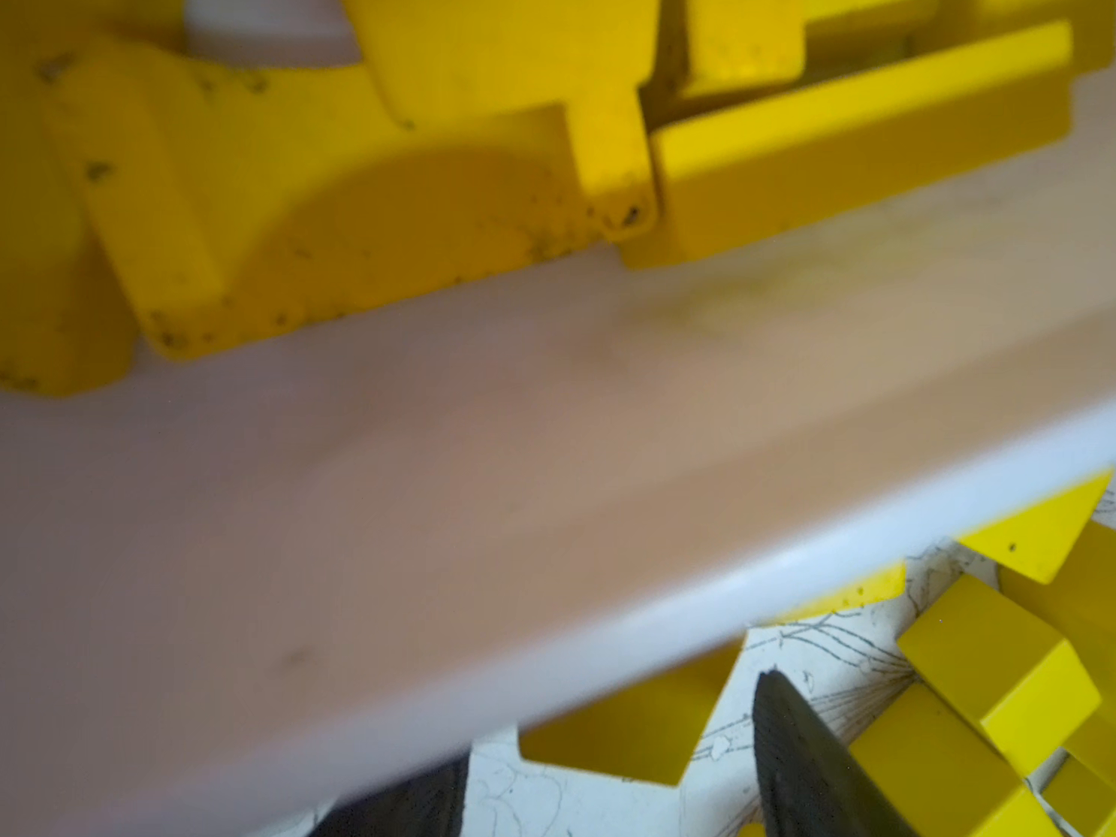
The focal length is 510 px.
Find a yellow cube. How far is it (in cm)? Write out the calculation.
Pixel: (995, 660)
Edges: (958, 713), (1045, 623)
Apparent span = √((1045 - 958)² + (713 - 623)²) = 125 px
Actual span ≈ 2.6 cm
Distance = focal length × actual span / apparent span = 510 × 2.6 / 125 = 10.6 cm
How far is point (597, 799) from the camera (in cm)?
11.7
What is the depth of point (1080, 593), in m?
0.112
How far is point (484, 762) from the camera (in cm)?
10.8
